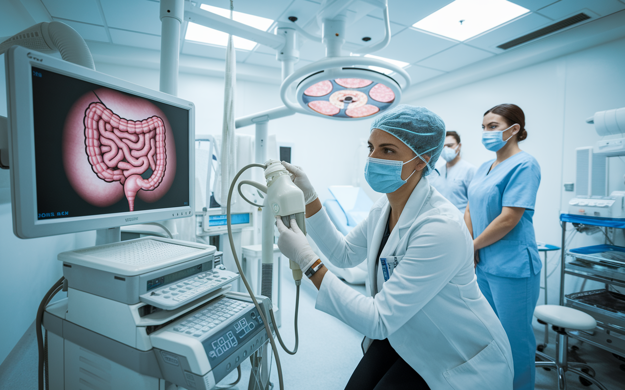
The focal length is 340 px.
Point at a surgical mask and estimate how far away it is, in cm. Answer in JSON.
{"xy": [385, 174], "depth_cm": 94.3}
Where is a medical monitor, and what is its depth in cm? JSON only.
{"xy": [93, 149], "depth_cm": 73.4}
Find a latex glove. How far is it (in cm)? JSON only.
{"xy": [295, 244], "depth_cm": 79.4}
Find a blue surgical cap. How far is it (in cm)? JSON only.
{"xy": [415, 130], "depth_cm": 92.0}
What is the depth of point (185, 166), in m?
0.938
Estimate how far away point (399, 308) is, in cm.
77.2
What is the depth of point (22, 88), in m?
0.613
